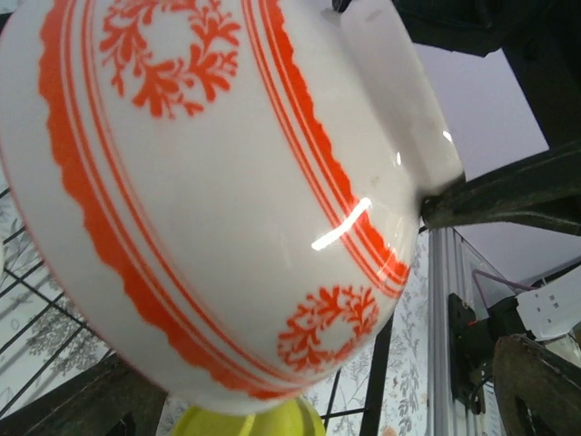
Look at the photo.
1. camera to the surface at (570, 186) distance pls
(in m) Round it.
Estimated at 0.08 m.
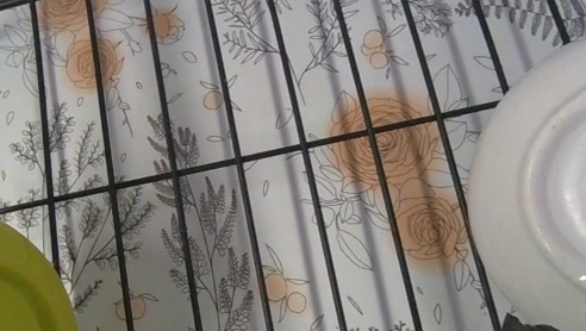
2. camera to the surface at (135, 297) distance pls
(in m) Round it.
Estimated at 0.21 m.
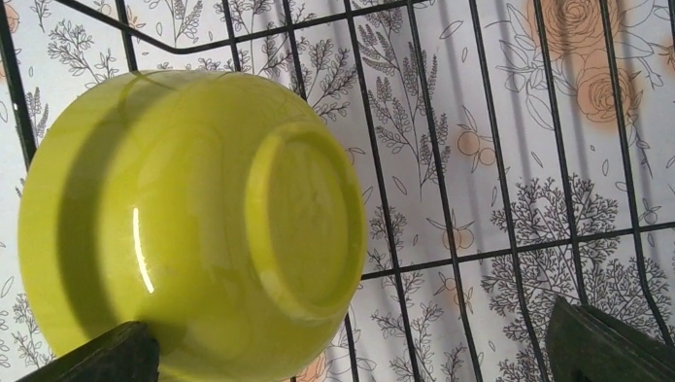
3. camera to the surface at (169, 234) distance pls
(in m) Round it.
Estimated at 0.09 m.
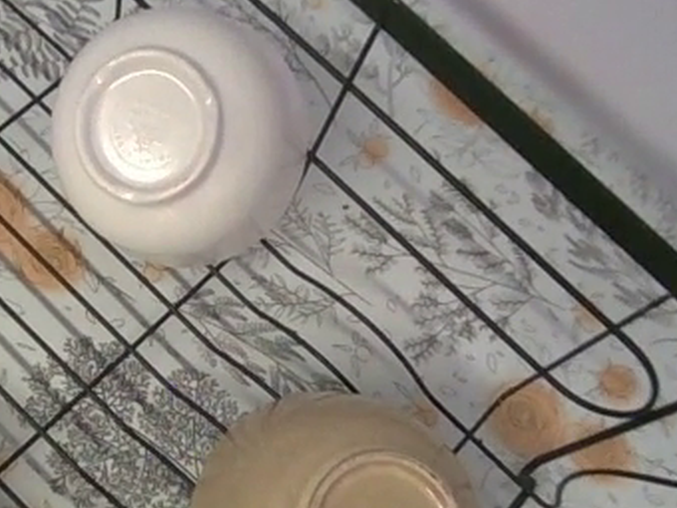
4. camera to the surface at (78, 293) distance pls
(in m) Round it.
Estimated at 0.37 m.
